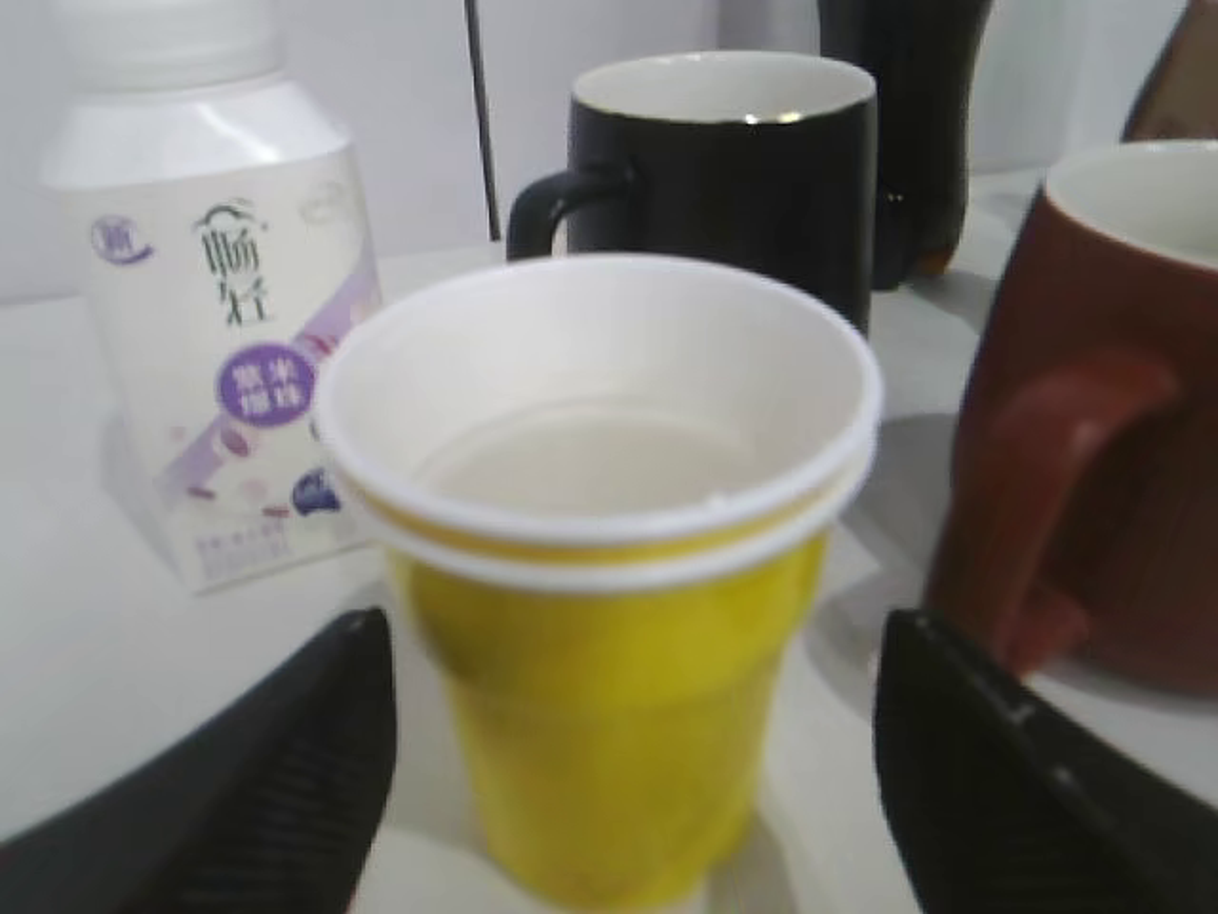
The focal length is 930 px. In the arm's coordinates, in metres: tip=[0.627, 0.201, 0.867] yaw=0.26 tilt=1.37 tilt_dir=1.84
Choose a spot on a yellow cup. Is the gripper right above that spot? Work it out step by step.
Yellow cup: pixel (609, 631)
Where the gripper would land: (636, 839)
Error right in the picture: about -0.001 m
Error up in the picture: about -0.011 m, ignoring height (the point only appears above the landing spot because of the viewpoint)
Picture right, in the arm's axes = (cos(yaw), sin(yaw)) = (cos(0.26), sin(0.26)) = (0.966, 0.257)
Picture up, in the arm's axes = (-sin(yaw), cos(yaw)) = (-0.257, 0.966)
Move = error right * picture right + error up * picture up = -0.001 * (0.966, 0.257) + (-0.011) * (-0.257, 0.966) = (0.002, -0.011) m
Goal = tip + move = (0.627, 0.201) + (0.002, -0.011) = (0.629, 0.190) m
Length of the move = sqrt(0.002^2 + (-0.011)^2) = 0.011 m
Lined up (within 0.02 m)? 0.011 < 0.02, so yes
